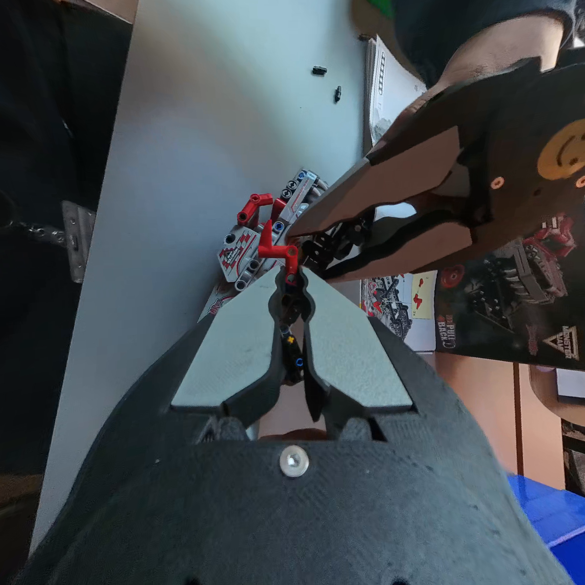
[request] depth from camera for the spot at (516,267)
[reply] 253 millimeters
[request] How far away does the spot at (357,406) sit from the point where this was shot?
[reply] 64 millimeters
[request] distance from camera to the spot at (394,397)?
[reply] 67 millimeters
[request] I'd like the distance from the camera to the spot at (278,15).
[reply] 255 millimeters
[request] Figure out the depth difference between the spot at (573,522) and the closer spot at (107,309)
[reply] 83 millimeters
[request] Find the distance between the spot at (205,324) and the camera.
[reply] 91 millimeters
